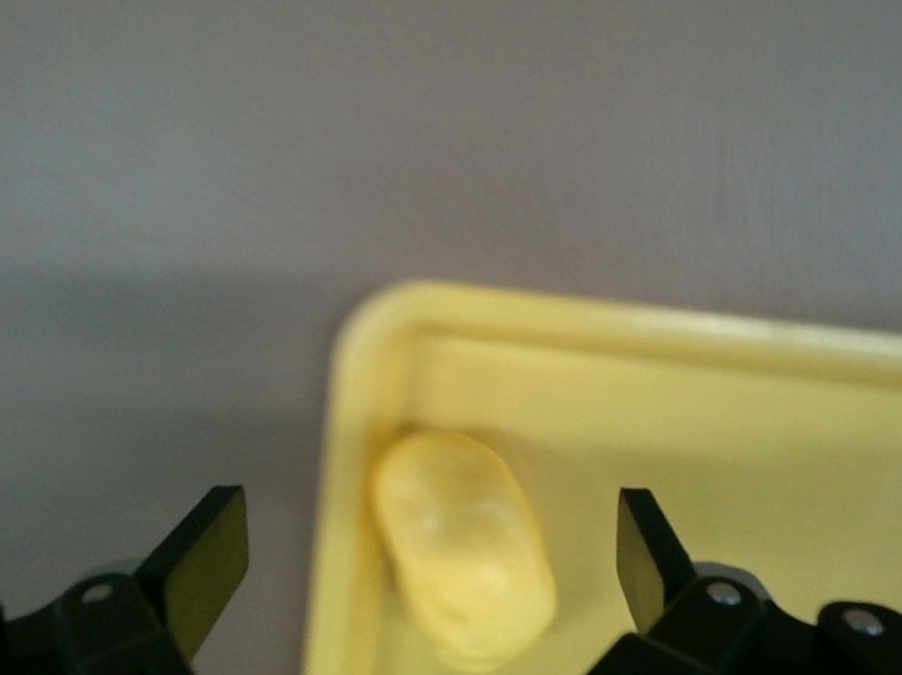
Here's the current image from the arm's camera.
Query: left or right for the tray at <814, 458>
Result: The tray at <814, 458>? right.
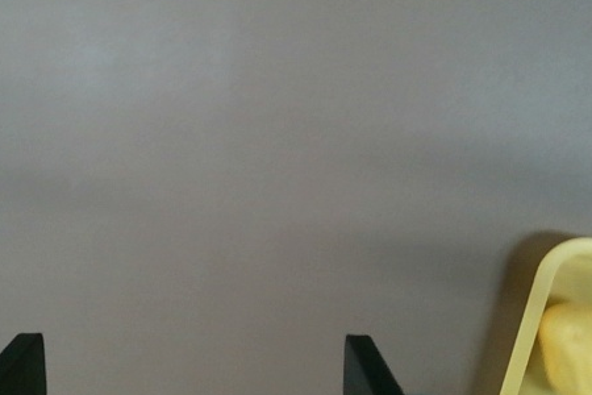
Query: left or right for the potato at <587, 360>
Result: The potato at <587, 360>? right.
